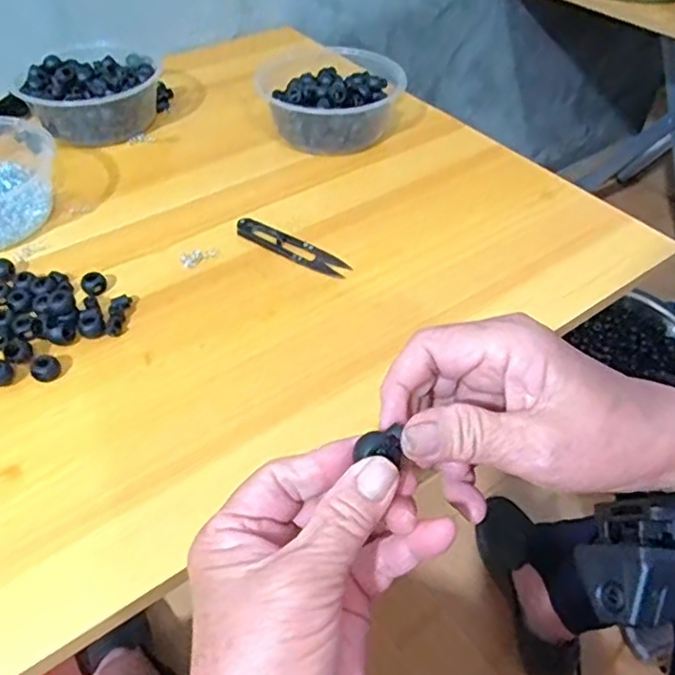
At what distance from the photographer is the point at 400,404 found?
23.1 centimetres

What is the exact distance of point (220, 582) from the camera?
0.675 feet

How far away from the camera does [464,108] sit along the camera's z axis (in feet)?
3.449

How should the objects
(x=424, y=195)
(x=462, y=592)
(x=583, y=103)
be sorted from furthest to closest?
(x=583, y=103) > (x=462, y=592) > (x=424, y=195)

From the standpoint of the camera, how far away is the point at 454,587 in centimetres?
75.2

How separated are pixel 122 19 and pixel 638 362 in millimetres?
876

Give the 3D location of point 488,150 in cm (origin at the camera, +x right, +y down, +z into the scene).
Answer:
(13.7, -17.0, 55.3)

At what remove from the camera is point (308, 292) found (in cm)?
44.7

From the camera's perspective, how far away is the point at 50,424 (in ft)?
1.201

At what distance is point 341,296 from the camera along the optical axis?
0.445 m

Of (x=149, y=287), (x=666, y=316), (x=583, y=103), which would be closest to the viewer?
(x=149, y=287)

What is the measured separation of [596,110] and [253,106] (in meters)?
0.882

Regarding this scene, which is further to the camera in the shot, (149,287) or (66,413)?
(149,287)

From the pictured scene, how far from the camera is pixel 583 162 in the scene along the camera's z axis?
4.237ft

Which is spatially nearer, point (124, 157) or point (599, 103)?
point (124, 157)

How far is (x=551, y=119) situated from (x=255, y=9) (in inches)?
26.83

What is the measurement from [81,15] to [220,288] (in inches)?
15.75

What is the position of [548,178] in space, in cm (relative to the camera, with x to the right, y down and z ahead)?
(18.5, -13.9, 53.4)

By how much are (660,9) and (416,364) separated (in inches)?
30.04

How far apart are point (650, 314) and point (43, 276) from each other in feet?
2.912

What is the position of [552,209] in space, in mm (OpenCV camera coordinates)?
(181, -108, 511)

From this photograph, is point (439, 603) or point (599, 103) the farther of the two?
point (599, 103)

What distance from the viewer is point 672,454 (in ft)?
0.684
